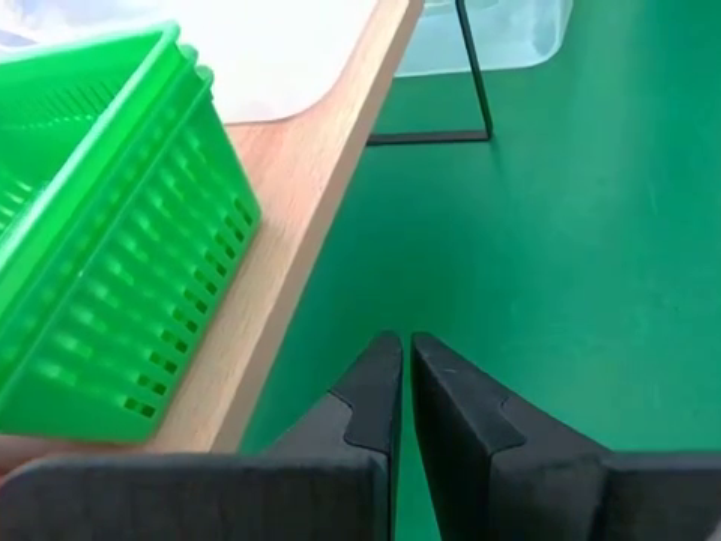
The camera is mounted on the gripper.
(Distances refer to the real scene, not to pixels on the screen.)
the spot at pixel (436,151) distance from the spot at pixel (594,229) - 14 cm
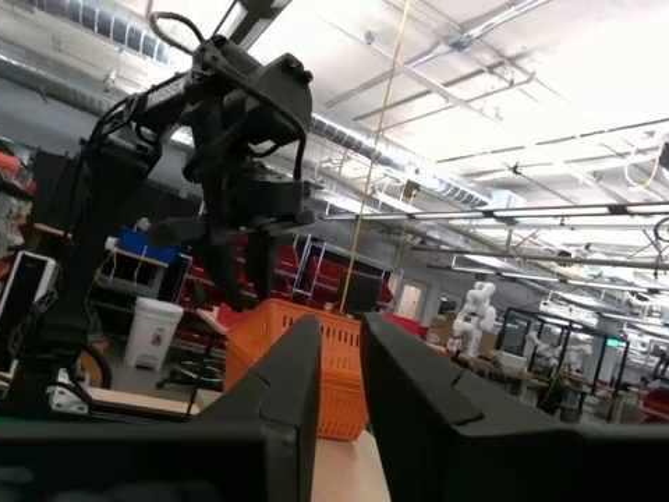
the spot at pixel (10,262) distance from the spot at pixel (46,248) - 91 cm
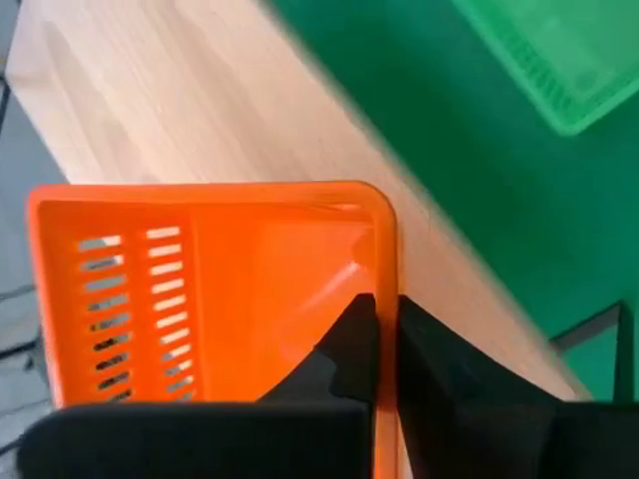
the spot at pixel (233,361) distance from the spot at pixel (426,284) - 8 cm
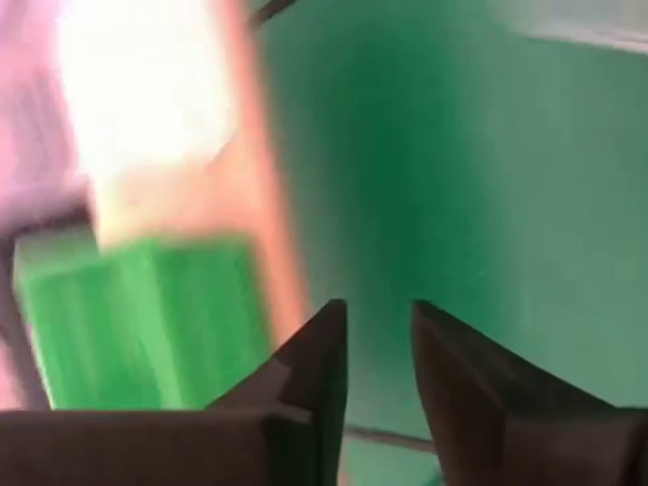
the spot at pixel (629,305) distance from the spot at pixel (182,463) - 30 cm
